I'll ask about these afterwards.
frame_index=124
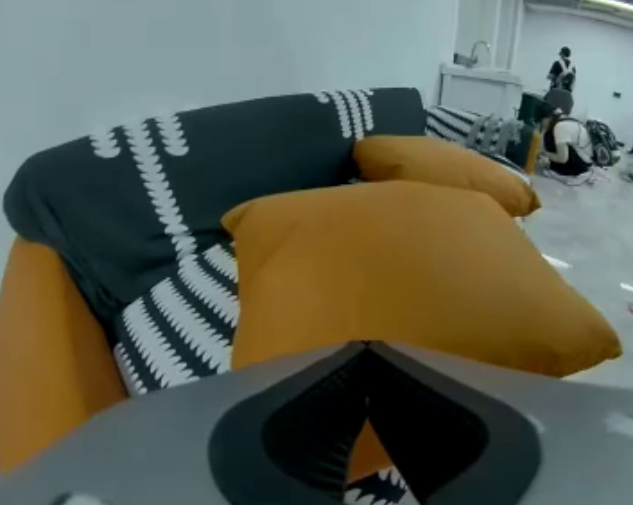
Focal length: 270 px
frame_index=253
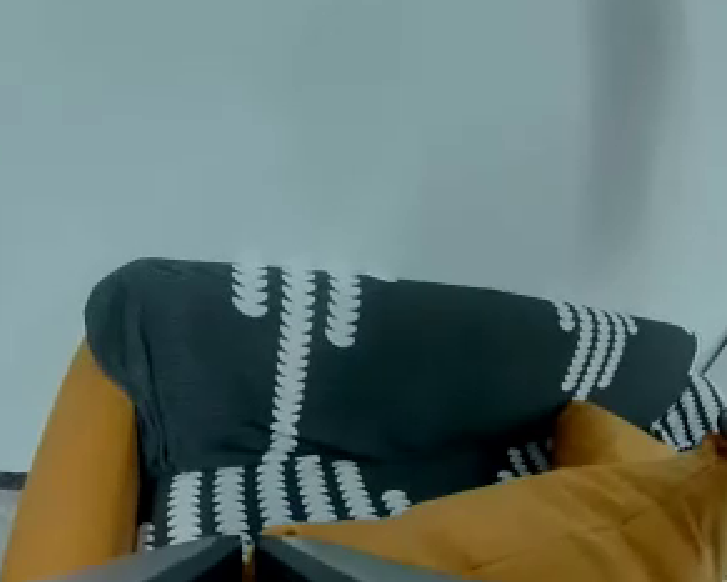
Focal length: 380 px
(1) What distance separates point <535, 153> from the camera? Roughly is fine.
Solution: 598 mm.
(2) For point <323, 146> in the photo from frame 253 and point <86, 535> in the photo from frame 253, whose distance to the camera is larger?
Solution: Point <323, 146> in the photo from frame 253.
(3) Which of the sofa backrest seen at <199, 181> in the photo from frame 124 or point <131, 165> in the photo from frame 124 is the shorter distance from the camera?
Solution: Point <131, 165> in the photo from frame 124.
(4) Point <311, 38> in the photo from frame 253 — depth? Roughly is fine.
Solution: 423 mm.
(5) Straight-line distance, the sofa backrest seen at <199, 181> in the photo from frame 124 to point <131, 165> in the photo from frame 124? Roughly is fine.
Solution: 143 mm.
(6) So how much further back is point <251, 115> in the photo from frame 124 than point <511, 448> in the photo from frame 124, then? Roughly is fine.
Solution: 586 mm.
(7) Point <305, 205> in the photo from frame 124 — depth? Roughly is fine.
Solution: 348 mm.
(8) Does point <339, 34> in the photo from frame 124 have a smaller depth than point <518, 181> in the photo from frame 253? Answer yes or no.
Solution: No.
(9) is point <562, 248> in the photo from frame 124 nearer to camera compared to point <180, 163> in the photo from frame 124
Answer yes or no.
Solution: No.
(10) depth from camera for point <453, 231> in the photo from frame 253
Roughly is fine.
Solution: 611 mm.
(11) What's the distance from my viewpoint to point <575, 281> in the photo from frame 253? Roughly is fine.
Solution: 757 mm.
